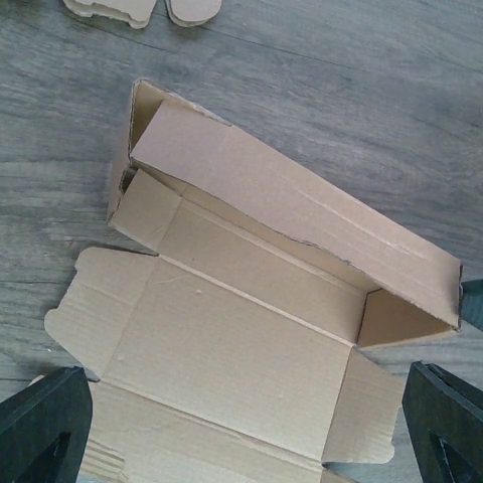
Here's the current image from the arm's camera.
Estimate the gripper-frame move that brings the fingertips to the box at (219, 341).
19 millimeters to the left, then 111 millimeters down, then 157 millimeters forward

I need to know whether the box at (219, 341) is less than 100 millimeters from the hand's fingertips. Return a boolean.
false

